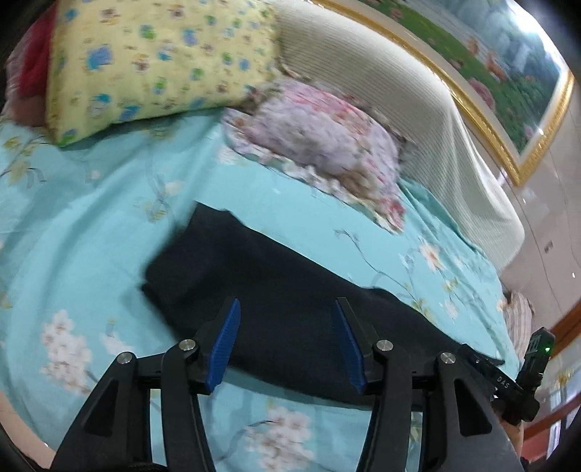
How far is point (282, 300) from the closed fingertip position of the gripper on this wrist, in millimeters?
91

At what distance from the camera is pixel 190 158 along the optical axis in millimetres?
304

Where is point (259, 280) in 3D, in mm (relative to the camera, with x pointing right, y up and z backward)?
(-26, -35, -223)

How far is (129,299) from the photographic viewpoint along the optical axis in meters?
0.158

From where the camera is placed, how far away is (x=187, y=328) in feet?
0.530

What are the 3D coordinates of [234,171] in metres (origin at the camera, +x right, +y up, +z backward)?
(-0.084, 0.122, -0.354)

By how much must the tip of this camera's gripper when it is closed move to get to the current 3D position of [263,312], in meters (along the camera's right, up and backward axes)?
(-0.020, -0.028, -0.073)

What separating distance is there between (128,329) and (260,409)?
131mm

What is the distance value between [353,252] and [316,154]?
0.703 ft

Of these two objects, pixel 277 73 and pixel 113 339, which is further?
pixel 277 73

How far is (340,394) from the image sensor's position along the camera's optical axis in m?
0.182

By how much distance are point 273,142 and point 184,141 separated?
17.8cm

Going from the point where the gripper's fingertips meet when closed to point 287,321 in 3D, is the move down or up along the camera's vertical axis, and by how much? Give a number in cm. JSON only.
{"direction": "down", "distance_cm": 3.8}

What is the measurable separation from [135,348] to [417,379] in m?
0.189

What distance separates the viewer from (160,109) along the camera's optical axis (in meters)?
0.261

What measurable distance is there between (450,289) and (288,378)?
530 mm

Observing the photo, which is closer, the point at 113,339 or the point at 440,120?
the point at 113,339

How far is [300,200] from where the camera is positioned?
1.290 feet

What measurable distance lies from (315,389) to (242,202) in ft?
0.871

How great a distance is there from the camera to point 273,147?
42.2 centimetres

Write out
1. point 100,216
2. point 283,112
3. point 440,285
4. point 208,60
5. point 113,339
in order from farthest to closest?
point 440,285
point 283,112
point 208,60
point 100,216
point 113,339

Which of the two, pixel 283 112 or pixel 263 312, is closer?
pixel 263 312

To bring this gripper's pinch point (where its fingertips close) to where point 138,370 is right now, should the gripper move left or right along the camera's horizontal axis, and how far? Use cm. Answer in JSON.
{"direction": "left", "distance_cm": 5.5}

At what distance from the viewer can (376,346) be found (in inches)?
2.85

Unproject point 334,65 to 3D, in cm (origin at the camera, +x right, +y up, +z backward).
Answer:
(12.5, 45.3, -42.0)

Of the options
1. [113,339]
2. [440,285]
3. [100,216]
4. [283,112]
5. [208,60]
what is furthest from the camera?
[440,285]

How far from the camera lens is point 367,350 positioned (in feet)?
0.239
